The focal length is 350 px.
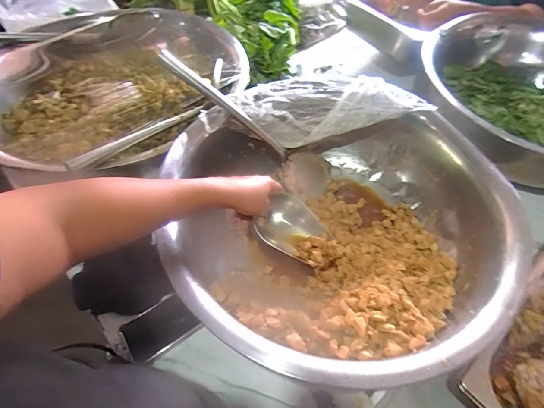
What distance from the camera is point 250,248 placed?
67.1 centimetres

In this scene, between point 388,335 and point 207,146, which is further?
point 207,146

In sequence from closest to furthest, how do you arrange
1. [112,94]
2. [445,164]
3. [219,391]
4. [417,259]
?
[219,391], [417,259], [445,164], [112,94]

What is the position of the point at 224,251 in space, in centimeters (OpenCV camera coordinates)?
(-8.6, 8.7, 65.0)

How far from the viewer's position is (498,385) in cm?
48.2

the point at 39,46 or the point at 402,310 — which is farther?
the point at 39,46

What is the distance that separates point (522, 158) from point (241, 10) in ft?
2.770

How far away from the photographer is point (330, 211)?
693 millimetres

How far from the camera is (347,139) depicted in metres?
0.749

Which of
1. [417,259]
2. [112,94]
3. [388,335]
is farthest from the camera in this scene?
[112,94]

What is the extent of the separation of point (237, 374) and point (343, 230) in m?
0.312

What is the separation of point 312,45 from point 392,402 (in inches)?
40.88

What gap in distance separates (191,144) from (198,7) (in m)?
0.662

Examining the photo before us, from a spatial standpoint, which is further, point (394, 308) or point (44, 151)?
point (44, 151)

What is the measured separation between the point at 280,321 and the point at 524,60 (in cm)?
87.7

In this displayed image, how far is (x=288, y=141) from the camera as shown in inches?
27.78

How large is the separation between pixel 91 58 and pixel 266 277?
0.669m

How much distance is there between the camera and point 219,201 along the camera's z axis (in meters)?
0.473

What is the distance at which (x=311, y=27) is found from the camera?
3.694 ft

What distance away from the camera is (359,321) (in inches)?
18.09

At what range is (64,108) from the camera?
73.6cm

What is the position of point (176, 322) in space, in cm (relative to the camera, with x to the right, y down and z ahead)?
(-15.3, 19.1, 57.7)

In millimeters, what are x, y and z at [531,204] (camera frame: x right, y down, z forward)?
(581, 0, 745)
